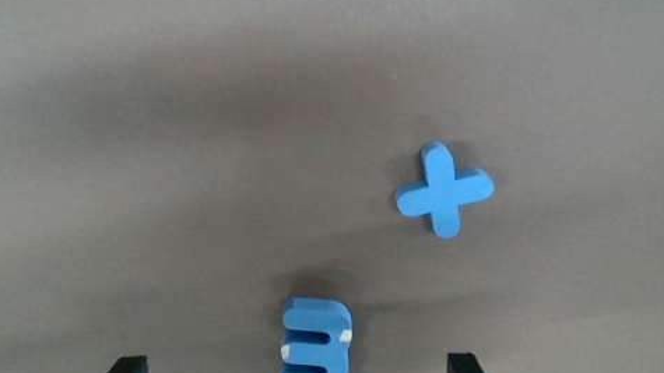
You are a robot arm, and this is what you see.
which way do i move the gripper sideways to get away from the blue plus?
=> left
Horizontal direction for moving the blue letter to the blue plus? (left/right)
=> right
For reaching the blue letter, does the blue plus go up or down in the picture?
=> down
